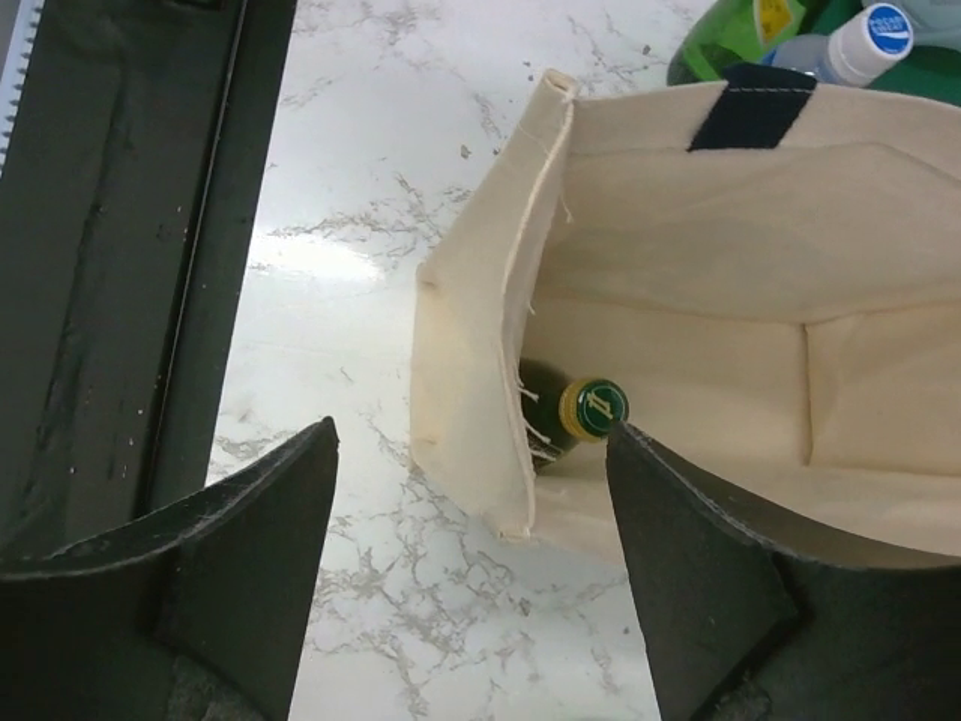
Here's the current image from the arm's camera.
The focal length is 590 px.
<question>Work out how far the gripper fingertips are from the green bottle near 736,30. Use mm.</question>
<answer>approximately 406 millimeters</answer>
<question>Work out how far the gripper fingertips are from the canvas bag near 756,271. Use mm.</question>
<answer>approximately 285 millimeters</answer>
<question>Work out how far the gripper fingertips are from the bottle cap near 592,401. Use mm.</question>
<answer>approximately 109 millimeters</answer>
